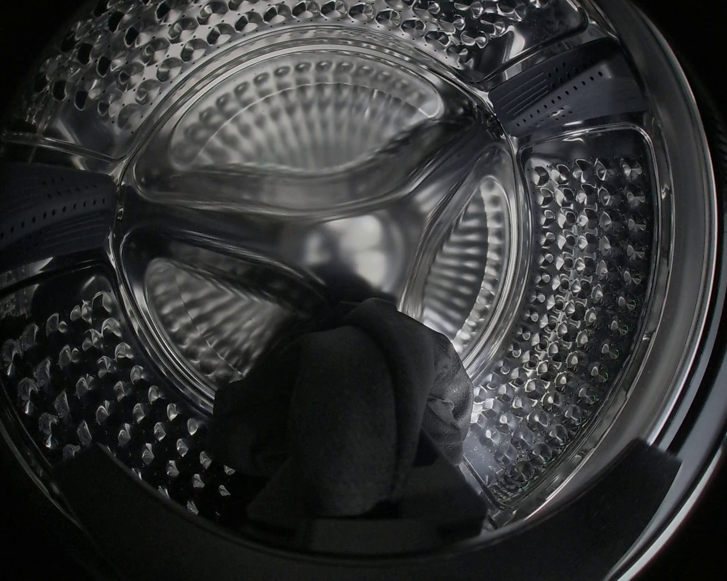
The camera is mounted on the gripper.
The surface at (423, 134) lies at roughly 158mm from the camera.
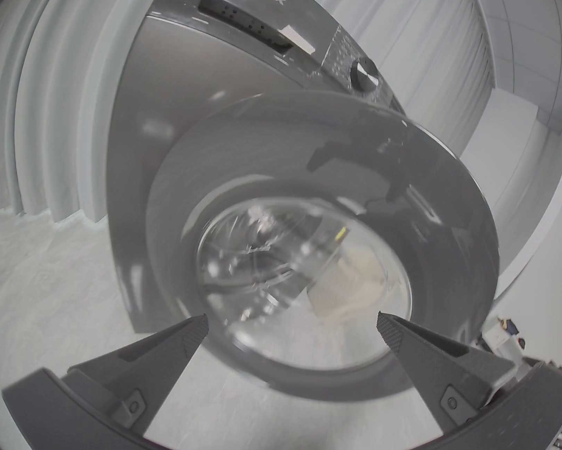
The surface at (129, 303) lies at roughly 325mm from the camera.
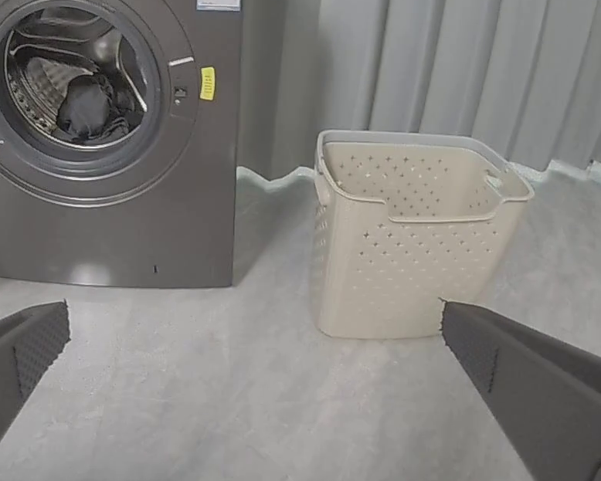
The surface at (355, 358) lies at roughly 824mm from the camera.
